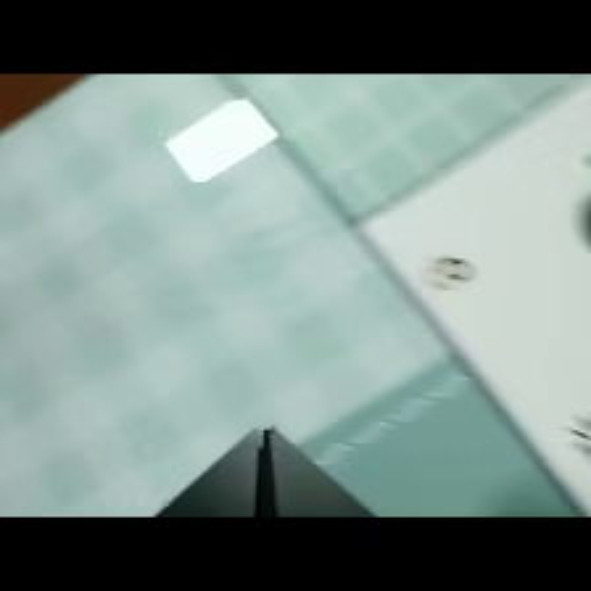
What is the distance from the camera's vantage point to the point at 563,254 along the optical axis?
488mm

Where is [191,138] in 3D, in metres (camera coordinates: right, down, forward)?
(-0.062, -0.180, 0.573)

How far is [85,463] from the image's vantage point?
0.490m

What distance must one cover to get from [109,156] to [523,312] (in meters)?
0.395

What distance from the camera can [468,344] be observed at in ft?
1.560

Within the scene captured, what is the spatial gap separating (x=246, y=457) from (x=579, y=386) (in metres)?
0.378

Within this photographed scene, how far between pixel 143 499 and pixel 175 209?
255 millimetres

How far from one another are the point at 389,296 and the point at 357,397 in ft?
0.289

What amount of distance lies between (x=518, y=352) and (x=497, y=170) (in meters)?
0.162

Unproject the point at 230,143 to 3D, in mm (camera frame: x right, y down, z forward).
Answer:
(-24, -173, 565)

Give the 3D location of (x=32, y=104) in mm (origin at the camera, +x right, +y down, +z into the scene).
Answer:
(-224, -225, 609)

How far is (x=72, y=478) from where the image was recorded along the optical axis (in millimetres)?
488

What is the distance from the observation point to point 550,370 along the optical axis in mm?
461

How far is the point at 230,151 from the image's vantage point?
56.2 cm

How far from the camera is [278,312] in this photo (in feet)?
1.648

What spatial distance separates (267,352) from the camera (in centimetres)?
49.3

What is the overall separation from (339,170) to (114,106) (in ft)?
0.762

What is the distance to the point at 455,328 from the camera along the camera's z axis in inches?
18.93

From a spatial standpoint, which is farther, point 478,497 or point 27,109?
point 27,109
